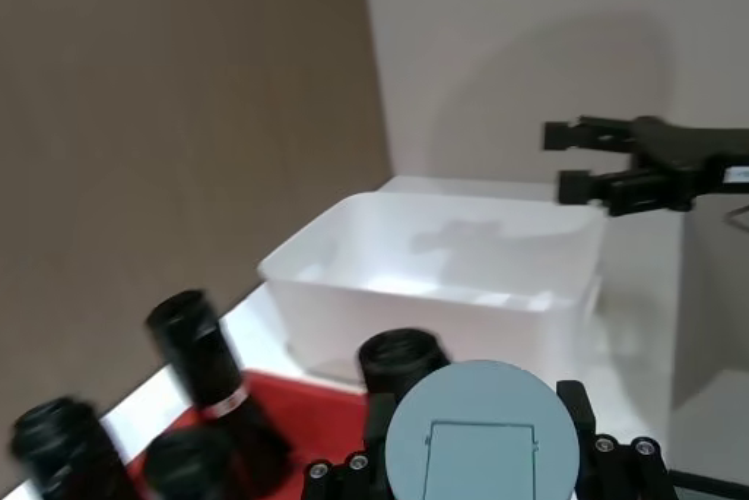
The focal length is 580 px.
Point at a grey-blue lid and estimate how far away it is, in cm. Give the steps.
Pixel: (481, 453)
Edges: (384, 455), (578, 440)
Apparent size = sqrt((578 - 384)^2 + (455 - 440)^2) = 195 px
True size: about 5.2 cm
Depth = focal length * true size / apparent size = 580 * 5.2 / 195 = 15.5 cm
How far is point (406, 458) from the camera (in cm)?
15.3
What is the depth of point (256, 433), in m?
0.405
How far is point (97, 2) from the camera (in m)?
0.498
